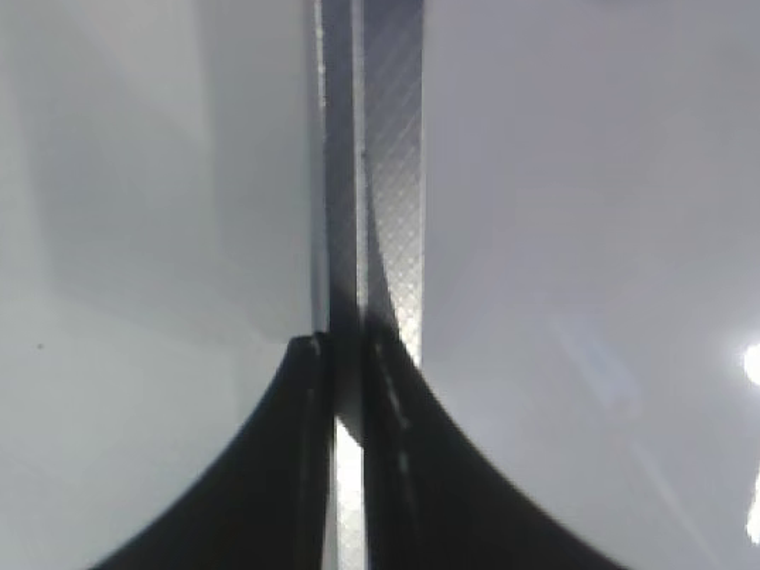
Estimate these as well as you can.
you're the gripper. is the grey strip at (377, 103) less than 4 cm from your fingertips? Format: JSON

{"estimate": false}

